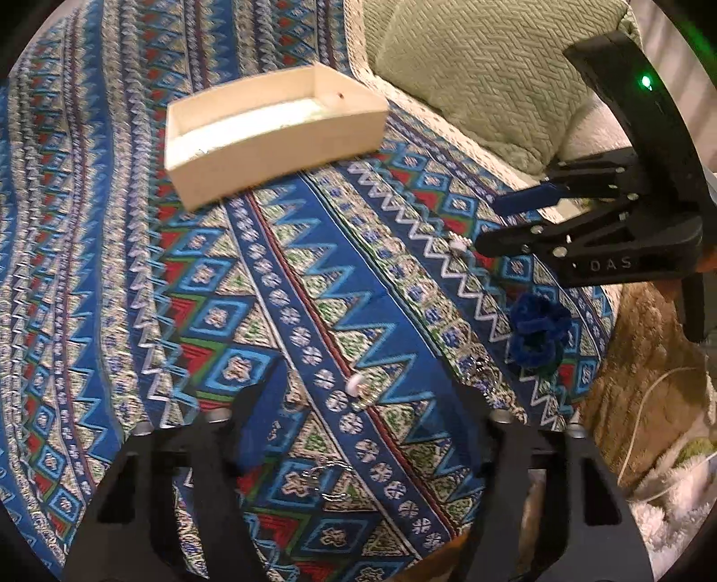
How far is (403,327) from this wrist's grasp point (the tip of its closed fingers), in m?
0.047

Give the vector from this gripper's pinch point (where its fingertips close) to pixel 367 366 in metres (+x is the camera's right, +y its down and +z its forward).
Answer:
(0.005, 0.007, 0.022)

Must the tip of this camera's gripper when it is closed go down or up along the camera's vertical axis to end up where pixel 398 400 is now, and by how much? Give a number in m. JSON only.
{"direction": "down", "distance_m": 0.025}

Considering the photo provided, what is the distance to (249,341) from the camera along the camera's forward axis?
0.153m

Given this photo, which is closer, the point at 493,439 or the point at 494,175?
the point at 493,439

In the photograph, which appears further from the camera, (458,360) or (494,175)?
(494,175)

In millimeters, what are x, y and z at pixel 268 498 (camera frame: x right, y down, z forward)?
(-47, 109, 111)

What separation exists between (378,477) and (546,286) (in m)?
0.191

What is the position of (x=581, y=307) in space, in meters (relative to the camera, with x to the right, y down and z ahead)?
(0.196, 0.013, 0.184)

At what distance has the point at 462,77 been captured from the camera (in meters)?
0.253

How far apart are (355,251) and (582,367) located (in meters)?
0.204

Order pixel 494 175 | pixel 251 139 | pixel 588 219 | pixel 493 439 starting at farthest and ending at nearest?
1. pixel 494 175
2. pixel 251 139
3. pixel 588 219
4. pixel 493 439

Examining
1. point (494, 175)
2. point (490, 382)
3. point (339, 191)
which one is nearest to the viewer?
point (490, 382)

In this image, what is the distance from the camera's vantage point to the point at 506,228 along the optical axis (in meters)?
0.147

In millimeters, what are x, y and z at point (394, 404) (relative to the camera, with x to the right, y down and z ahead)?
(20, 62, 143)

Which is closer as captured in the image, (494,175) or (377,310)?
(377,310)

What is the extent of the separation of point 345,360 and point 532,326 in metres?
0.112

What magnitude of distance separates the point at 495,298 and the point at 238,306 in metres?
0.175

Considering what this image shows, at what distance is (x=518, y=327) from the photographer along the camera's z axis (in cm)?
14.7

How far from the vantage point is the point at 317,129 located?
0.203 m

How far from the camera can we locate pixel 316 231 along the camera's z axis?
0.198 metres

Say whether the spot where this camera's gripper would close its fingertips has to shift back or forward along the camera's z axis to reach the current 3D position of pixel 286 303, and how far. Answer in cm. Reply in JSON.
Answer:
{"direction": "forward", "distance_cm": 3.7}

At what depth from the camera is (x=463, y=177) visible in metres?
0.251

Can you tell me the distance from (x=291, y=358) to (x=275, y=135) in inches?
6.66

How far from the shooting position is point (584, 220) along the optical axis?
0.098 metres

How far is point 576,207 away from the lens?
0.262 m

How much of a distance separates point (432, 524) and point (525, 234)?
0.173 m
